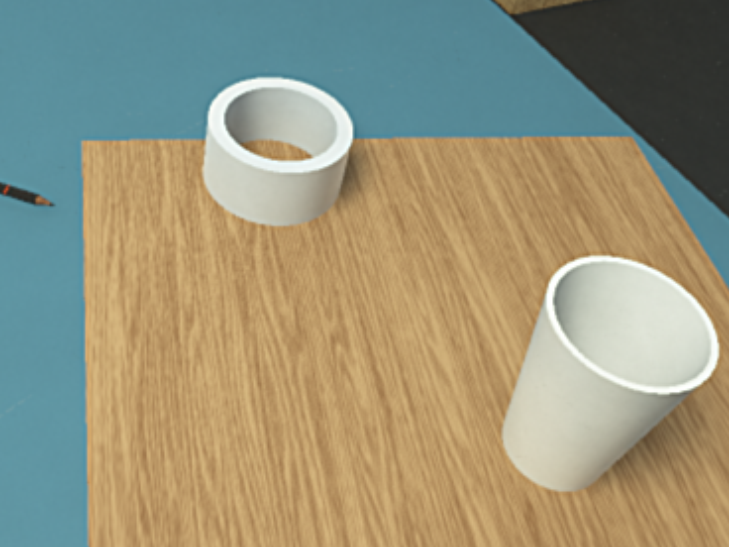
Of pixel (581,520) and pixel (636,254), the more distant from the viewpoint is pixel (636,254).
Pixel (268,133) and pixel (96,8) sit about 0.203 m from each other.
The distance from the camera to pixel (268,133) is 0.659 m.
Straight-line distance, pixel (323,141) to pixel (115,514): 0.294 m.
